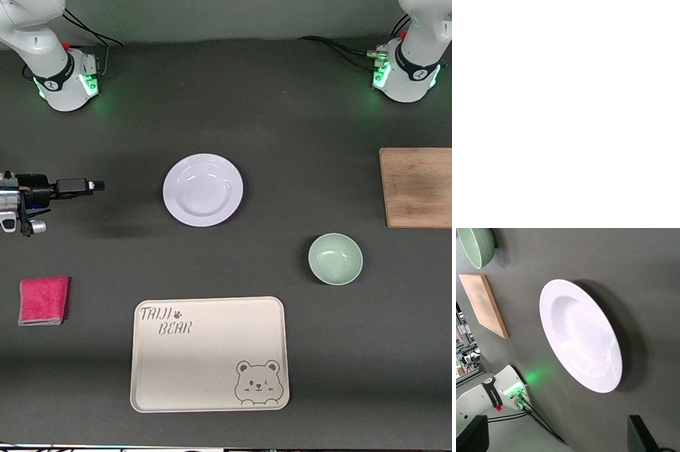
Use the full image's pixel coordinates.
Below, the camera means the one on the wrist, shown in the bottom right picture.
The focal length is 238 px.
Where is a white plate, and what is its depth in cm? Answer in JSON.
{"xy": [580, 335], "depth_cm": 45.1}
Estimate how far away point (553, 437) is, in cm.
93.0
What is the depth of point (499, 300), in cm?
77.4
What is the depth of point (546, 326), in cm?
49.7
